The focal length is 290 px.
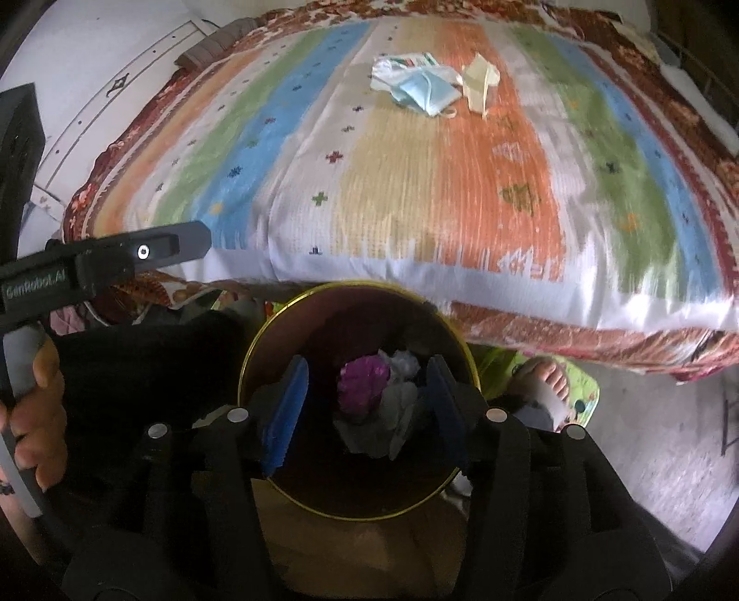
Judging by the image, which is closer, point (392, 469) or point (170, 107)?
point (392, 469)

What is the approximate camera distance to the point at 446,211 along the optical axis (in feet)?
0.789

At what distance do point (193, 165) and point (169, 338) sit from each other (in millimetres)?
281

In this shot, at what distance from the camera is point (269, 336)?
30.6cm

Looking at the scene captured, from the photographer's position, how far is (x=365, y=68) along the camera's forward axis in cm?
39.5

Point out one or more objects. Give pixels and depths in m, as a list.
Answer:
- pale yellow wrapper [479, 80]: 0.241 m
- purple wad [358, 381]: 0.452 m
- blue face mask [422, 89]: 0.292 m

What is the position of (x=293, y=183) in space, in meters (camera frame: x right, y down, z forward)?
(-0.081, -0.120, 0.288)

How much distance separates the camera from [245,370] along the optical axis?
0.924 ft

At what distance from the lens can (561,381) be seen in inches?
15.46

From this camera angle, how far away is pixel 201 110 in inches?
19.56

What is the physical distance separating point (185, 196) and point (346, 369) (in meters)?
0.381

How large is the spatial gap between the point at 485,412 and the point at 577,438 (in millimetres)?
34

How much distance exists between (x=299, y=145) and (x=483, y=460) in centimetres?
36.4

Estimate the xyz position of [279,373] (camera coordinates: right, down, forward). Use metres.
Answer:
(-0.112, 0.103, 0.341)

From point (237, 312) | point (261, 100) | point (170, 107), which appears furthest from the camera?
point (170, 107)

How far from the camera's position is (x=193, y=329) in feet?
1.257

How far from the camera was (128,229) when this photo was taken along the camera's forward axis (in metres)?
0.371

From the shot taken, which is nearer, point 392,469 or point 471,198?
point 471,198
